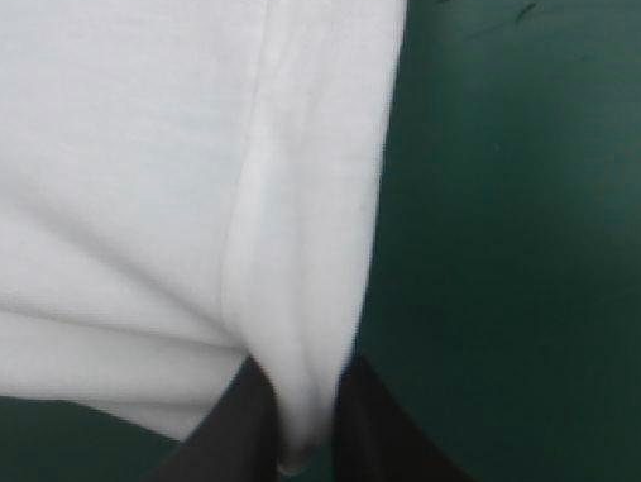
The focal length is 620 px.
camera to the surface at [613, 451] distance pls -> About 16.4 centimeters.
How far does the camera sit from the surface at [316, 77]? -> About 14.6 centimeters.
Camera-to-surface at [358, 89] range? -> About 14.2 centimeters.
So is the surface at [190, 99] further from the camera than 40 centimeters, would you say? -> No.
What's the camera's distance to the surface at [482, 56]? -> About 15.1 centimeters.
